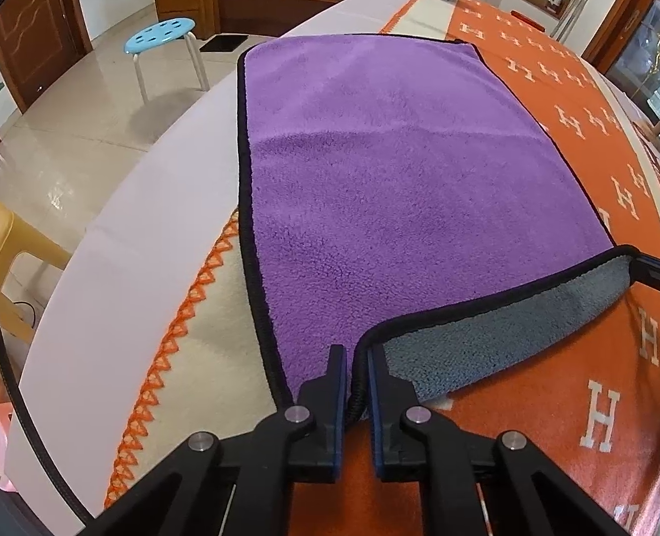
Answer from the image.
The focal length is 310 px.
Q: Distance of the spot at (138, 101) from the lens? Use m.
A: ~1.311 m.
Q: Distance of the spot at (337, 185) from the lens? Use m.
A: ~0.174 m.
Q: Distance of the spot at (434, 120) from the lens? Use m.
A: ~0.212 m.
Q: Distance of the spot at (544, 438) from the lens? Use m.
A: ~0.125 m.
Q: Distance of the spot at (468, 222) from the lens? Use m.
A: ~0.173 m.
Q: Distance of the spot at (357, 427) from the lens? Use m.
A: ~0.124 m.
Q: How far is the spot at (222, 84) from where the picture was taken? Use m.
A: ~0.221 m.
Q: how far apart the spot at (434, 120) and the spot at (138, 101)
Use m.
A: ~1.805 m.
